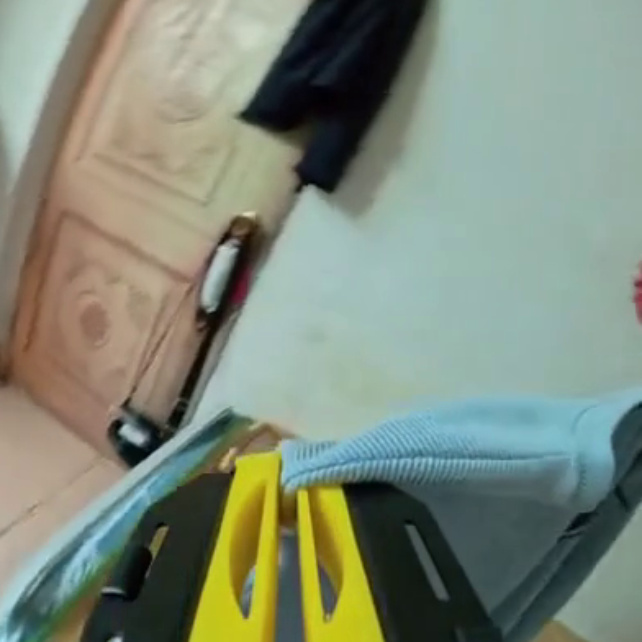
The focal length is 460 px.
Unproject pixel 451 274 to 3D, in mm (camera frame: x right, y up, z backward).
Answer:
(352, 138, -1264)

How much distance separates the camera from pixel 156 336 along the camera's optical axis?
1480 mm

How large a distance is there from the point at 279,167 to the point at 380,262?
398 mm

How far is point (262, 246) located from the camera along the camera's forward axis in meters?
1.369

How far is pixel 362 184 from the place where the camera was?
4.231 ft

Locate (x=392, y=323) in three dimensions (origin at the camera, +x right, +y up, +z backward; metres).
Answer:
(0.199, -0.002, -1.312)

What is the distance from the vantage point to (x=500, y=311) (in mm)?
1247

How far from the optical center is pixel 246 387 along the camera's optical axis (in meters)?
1.425

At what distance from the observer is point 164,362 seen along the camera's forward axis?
147.1 centimetres

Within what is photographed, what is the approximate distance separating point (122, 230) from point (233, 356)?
1.903 feet

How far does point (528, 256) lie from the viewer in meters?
1.214

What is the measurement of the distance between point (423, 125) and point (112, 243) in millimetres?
1030

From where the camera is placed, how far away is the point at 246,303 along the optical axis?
4.584ft

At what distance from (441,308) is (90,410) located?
1.276 metres

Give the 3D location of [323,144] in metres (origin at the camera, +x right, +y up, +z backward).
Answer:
(0.010, 0.450, -1.169)

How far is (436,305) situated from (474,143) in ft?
1.506

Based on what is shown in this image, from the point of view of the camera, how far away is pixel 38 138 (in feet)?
4.634

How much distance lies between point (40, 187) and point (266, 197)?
0.880m
